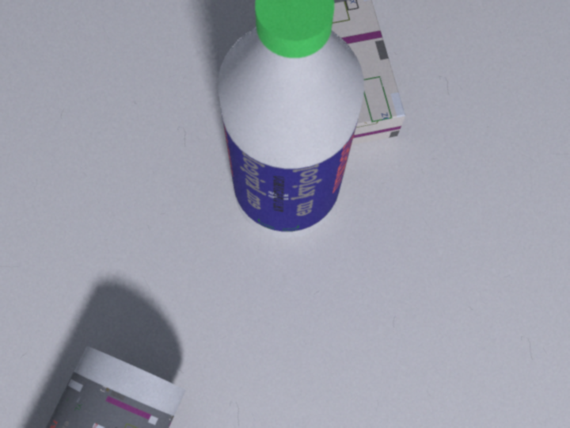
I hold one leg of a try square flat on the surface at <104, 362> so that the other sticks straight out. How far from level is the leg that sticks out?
68 deg
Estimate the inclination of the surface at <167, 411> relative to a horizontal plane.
69 deg
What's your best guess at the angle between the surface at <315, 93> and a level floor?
63 deg
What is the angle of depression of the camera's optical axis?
73 deg
